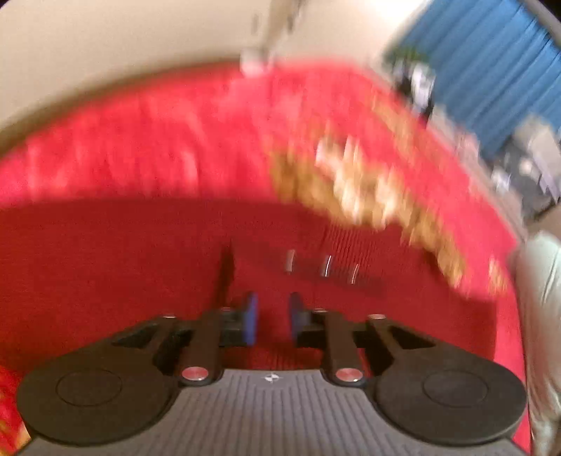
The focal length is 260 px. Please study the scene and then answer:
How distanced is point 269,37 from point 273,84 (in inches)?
61.57

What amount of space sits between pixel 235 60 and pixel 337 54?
28.08 inches

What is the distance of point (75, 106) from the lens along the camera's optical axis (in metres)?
0.775

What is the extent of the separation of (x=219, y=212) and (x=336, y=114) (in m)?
0.415

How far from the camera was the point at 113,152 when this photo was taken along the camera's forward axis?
0.215 meters

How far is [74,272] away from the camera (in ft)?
0.482

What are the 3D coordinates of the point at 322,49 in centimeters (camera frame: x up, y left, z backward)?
(130.5, -33.7, -149.1)

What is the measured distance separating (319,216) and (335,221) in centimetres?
2.1

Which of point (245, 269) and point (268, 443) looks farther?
point (245, 269)

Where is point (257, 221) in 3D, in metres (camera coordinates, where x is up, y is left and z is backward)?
(0.012, 0.016, -0.235)

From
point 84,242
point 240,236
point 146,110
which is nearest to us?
point 84,242

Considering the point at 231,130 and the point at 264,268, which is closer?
the point at 264,268

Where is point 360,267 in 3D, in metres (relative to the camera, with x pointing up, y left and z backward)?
(-0.034, -0.090, -0.264)

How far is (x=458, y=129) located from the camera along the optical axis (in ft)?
4.655

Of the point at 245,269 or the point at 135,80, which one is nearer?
the point at 245,269

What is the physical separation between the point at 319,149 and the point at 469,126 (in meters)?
2.331

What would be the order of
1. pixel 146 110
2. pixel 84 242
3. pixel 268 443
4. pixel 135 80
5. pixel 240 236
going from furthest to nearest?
pixel 135 80
pixel 146 110
pixel 240 236
pixel 84 242
pixel 268 443

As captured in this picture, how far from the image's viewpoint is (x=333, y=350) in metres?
0.072

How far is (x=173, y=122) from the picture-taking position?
0.893 feet

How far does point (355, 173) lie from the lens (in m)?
0.412

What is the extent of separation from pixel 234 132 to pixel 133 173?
5.78 inches

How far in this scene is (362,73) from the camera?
0.963 m

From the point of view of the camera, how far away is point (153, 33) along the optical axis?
0.865m
